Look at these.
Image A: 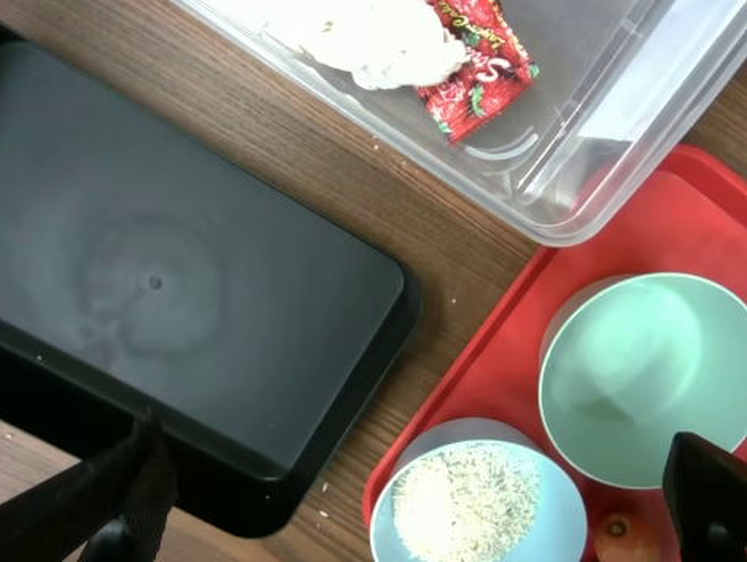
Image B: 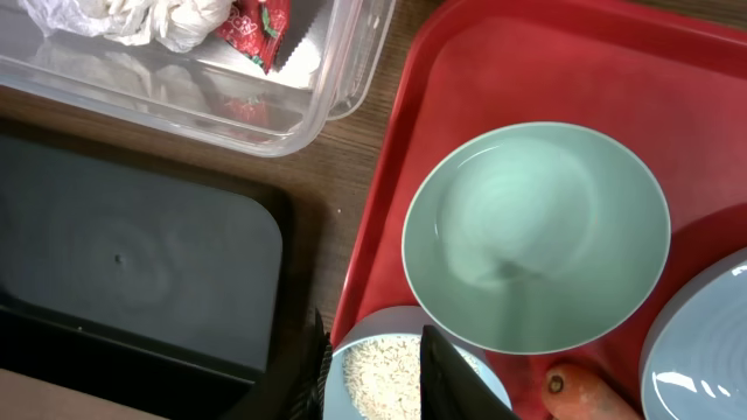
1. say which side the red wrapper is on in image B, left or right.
left
